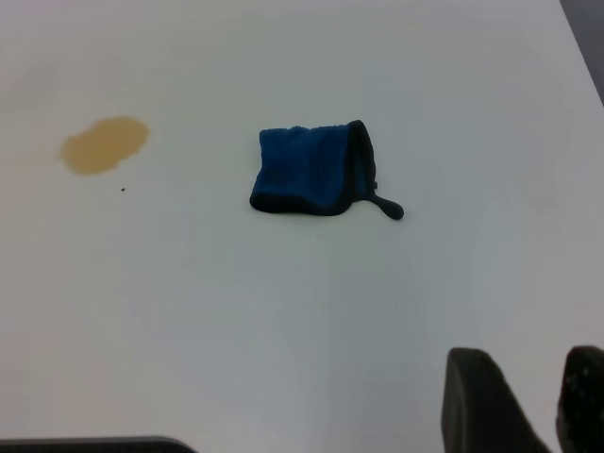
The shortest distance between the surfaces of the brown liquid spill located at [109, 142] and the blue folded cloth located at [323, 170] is 123 mm.
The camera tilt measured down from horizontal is 57 degrees.
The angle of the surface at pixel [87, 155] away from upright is 90 degrees.
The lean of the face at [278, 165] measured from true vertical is 81 degrees.
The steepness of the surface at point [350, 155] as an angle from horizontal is 20 degrees.
